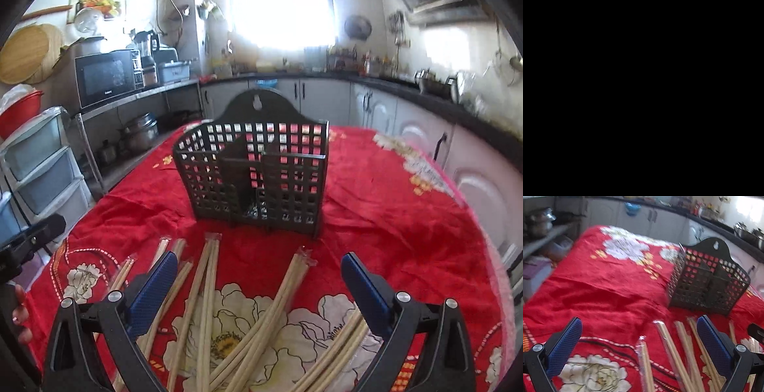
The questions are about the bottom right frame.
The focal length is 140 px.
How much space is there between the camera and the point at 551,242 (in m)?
1.001

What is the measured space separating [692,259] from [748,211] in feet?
5.020

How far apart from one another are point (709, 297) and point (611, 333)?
21.7cm

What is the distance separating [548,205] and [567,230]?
1.372 ft

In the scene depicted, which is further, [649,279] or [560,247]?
[560,247]

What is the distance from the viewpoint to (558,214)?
3.525 ft

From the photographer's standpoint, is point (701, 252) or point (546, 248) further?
point (546, 248)

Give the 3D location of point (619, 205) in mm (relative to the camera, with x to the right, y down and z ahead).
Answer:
(-269, -989, 1340)

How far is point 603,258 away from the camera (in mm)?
394

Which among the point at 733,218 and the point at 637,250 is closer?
the point at 637,250

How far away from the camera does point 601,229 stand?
0.538 metres

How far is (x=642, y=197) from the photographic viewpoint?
1.646m

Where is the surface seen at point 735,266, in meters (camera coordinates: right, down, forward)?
(0.239, -0.064, 0.305)

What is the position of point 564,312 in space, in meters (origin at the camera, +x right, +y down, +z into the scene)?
(-0.140, 0.036, 0.220)

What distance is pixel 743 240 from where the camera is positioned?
629mm

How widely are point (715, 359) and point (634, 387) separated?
0.401 feet

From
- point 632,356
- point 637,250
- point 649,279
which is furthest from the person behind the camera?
point 637,250

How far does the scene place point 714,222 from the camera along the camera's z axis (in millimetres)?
1057

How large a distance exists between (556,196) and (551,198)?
77mm

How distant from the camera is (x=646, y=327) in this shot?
0.802 ft

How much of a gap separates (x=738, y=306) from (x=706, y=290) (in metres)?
0.165

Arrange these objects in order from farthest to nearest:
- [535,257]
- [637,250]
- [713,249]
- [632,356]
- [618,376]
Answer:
1. [535,257]
2. [637,250]
3. [713,249]
4. [632,356]
5. [618,376]

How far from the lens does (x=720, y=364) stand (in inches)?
2.74
